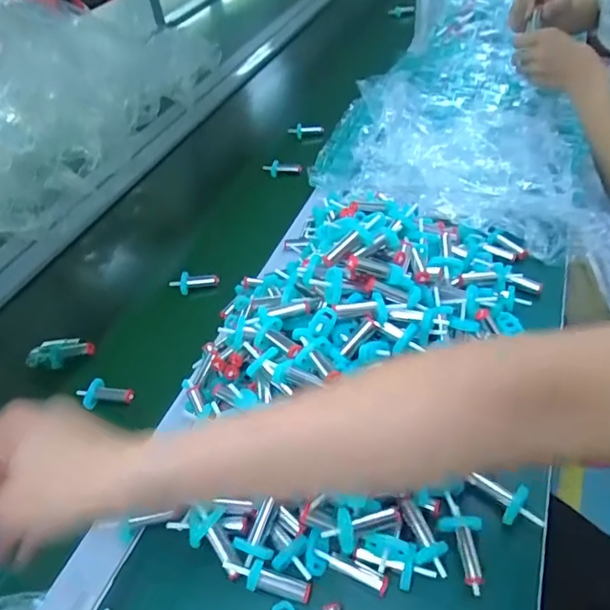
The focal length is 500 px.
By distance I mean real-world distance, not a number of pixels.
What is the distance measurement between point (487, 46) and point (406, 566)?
903mm

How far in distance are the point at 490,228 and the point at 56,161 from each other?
0.67 metres

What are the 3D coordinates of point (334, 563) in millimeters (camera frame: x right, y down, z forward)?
(22, 192, 370)

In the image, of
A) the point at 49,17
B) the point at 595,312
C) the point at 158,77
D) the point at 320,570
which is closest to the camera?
the point at 320,570

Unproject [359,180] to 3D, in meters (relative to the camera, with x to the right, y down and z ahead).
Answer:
(0.070, -0.161, 0.644)

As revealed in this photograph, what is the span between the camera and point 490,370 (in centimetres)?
27.4

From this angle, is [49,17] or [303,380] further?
[49,17]

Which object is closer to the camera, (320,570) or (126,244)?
(320,570)

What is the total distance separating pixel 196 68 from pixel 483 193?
0.78 metres

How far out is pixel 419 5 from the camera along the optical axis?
100.6 cm

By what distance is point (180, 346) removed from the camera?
3.297ft

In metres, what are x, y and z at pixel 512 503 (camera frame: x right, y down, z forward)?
(0.160, 0.154, 0.385)

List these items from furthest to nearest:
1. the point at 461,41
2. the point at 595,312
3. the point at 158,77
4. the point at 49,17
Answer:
the point at 158,77 > the point at 461,41 > the point at 49,17 > the point at 595,312

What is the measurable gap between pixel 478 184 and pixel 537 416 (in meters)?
0.37

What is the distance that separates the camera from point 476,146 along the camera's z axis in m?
0.59

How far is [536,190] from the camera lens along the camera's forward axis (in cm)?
56.0

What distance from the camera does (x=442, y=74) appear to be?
2.868 ft

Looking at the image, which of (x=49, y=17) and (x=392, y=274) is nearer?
(x=392, y=274)

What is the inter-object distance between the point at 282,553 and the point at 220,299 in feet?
2.11

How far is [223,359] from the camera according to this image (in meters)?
0.46

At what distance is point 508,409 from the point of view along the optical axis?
0.27 meters

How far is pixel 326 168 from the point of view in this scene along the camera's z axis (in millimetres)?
749

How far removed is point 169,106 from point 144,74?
145 millimetres
